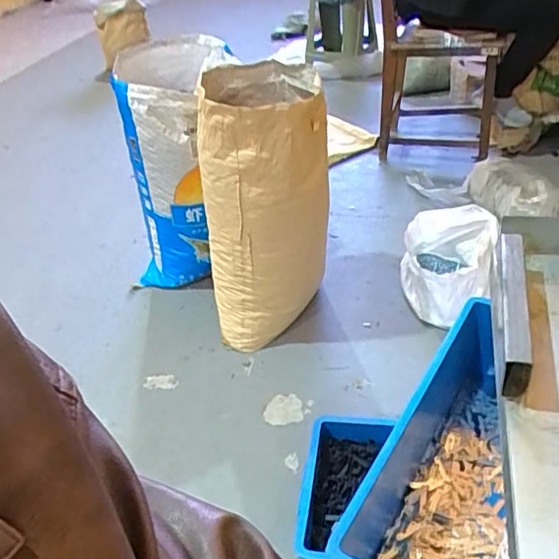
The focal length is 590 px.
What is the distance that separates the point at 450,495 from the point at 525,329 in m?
0.685

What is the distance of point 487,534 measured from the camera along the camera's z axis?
3.195 ft

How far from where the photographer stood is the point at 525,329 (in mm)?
452

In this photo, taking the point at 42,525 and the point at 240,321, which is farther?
the point at 240,321

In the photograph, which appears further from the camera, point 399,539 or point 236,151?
point 236,151

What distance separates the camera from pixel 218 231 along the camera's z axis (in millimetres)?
1572

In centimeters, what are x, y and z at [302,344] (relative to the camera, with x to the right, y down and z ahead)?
(6.9, 19.1, 171.5)

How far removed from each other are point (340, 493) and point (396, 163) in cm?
186.9

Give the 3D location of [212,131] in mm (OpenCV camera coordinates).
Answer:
(-159, -348, 1379)

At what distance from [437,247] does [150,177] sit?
37.26 inches

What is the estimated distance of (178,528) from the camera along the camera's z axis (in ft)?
0.951

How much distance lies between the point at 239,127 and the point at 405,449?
790mm

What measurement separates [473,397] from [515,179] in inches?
47.94

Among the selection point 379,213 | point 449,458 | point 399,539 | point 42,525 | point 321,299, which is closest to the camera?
point 42,525

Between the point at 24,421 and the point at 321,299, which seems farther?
the point at 321,299

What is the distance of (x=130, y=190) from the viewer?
8.874 feet

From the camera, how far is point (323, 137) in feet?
4.806

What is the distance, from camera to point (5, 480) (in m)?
0.193

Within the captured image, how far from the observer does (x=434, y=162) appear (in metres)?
2.684

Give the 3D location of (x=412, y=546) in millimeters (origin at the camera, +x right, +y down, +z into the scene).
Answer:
(219, 440, 965)

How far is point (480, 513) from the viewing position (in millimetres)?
1003

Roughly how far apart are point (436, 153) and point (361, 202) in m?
0.526

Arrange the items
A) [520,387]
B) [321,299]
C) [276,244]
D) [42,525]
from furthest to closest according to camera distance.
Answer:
[321,299], [276,244], [520,387], [42,525]
